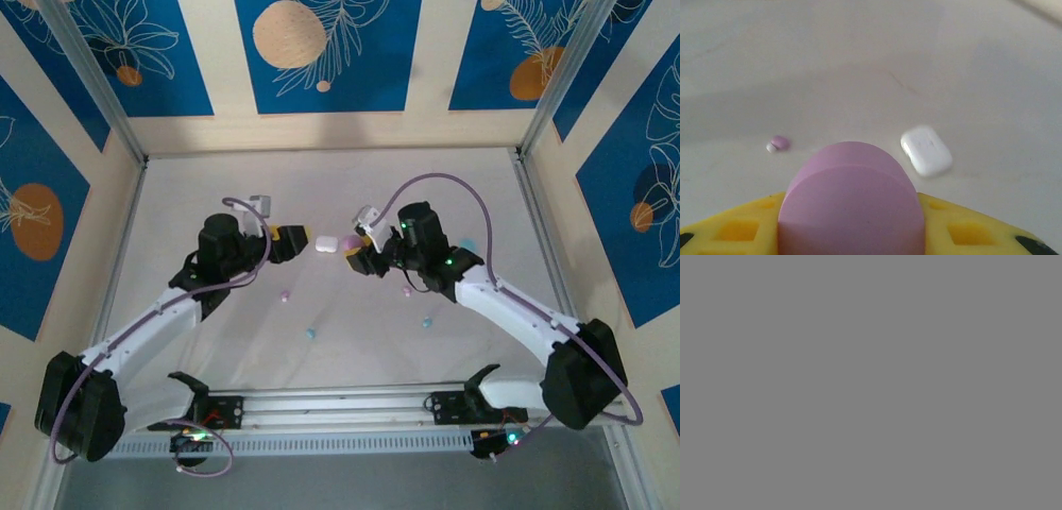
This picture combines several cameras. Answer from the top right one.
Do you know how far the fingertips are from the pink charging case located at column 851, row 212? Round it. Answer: 0.03 m
